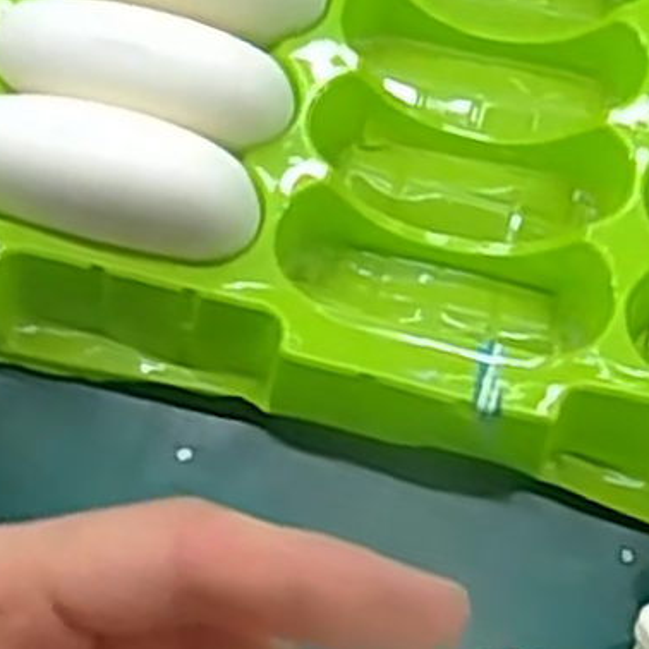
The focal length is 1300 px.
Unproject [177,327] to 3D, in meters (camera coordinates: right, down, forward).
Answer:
(-0.031, 0.000, 0.278)

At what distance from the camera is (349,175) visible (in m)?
0.305

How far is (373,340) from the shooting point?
0.883ft

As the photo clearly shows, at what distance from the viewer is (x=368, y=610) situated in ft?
0.577

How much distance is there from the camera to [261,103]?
285 millimetres

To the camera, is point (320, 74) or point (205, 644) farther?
point (320, 74)

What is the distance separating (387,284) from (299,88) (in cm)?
4.9

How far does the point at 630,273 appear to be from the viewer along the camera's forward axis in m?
0.279

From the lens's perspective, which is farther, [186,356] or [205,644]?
[186,356]

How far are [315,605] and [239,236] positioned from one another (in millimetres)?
114

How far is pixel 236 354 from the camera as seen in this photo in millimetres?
281

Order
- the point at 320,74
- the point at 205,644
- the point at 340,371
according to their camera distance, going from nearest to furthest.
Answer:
the point at 205,644
the point at 340,371
the point at 320,74

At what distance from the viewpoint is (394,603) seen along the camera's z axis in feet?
0.579

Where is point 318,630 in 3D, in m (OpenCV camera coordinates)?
(-0.001, 0.040, 0.177)

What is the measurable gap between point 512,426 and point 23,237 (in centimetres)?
10.8

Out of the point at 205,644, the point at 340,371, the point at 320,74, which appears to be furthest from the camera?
the point at 320,74

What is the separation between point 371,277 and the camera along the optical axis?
0.300m

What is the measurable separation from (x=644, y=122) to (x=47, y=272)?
0.136 metres

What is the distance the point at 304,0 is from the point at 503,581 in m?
0.137

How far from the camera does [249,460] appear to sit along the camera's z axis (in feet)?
0.946

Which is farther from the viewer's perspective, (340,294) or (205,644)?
(340,294)

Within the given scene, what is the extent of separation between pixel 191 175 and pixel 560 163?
3.64 inches

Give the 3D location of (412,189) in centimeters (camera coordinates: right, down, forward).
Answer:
(2.1, -3.2, 30.7)
